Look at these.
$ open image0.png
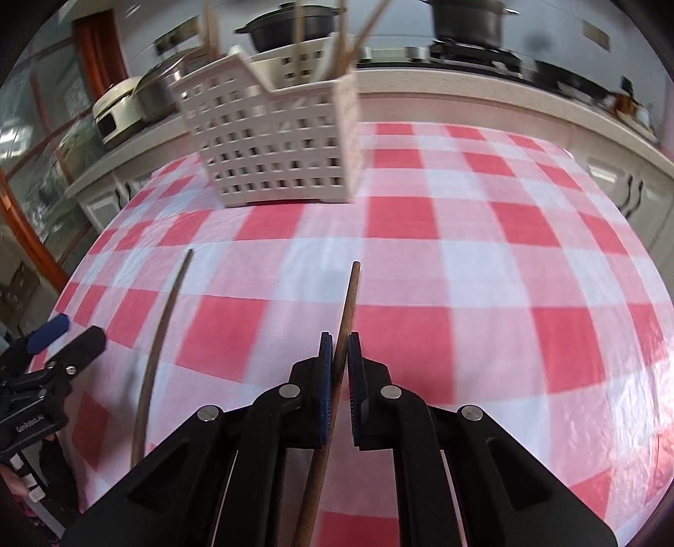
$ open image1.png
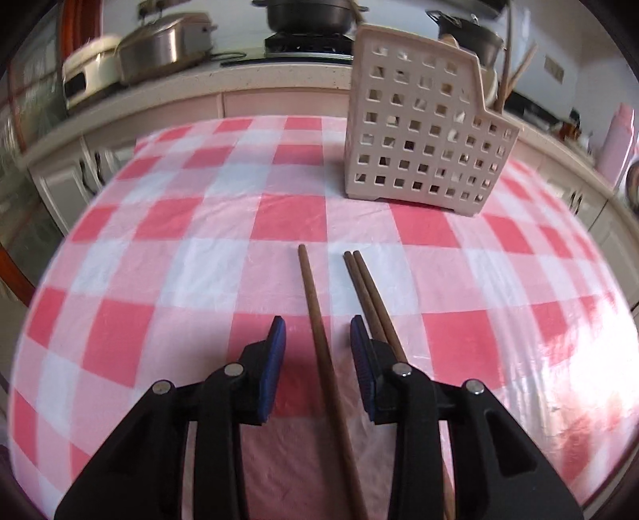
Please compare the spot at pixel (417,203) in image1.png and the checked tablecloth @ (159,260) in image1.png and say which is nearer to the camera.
The checked tablecloth @ (159,260) in image1.png.
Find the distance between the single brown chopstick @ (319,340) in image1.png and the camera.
Approx. 13.0 cm.
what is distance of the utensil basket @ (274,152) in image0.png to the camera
Approx. 19.4 cm.
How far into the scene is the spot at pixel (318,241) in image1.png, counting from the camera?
Approx. 17.7 cm.
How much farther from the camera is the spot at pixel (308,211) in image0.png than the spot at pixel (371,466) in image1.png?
13.8 cm.
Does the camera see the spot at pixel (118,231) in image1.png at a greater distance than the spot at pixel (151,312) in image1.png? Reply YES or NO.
YES.
